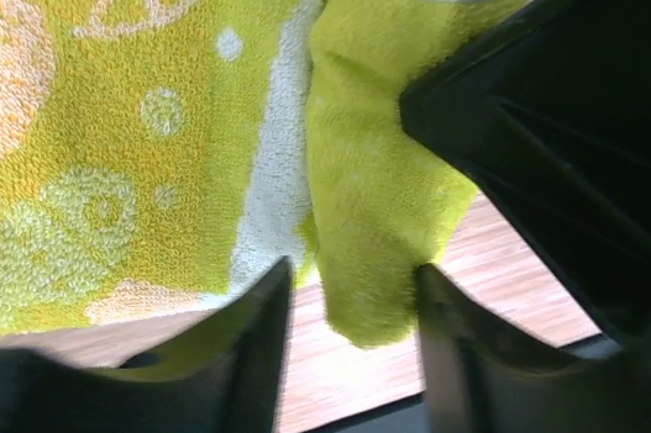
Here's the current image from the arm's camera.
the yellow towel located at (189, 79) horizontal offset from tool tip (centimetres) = left: 4
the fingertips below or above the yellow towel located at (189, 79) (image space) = below
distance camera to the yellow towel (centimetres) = 13
